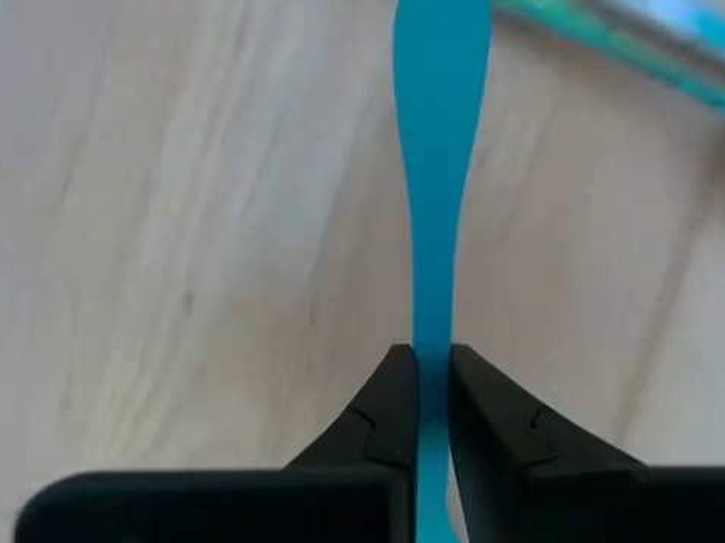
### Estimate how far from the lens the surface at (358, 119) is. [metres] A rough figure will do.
0.13 metres.

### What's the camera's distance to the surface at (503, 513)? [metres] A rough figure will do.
0.06 metres.

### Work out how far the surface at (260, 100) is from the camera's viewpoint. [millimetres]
129 millimetres.

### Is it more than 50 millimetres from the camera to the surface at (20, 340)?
Yes.

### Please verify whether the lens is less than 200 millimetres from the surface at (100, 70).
Yes.

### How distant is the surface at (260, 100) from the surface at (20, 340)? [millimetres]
90 millimetres.

